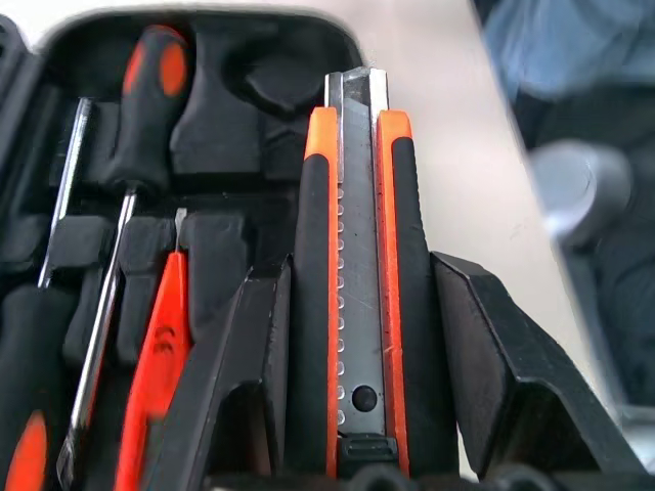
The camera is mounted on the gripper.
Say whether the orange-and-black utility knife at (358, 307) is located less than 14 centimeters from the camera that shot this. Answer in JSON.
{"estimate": true}
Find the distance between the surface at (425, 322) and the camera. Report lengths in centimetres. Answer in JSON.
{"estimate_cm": 8.2}
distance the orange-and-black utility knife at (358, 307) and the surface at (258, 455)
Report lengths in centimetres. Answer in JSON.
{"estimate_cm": 3.8}
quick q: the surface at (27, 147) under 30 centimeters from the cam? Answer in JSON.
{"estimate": true}
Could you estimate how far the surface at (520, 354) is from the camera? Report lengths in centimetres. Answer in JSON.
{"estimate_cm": 5.8}
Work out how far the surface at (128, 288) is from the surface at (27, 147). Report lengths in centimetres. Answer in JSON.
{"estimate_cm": 7.7}
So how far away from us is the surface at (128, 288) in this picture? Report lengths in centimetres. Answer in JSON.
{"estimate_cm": 12.7}
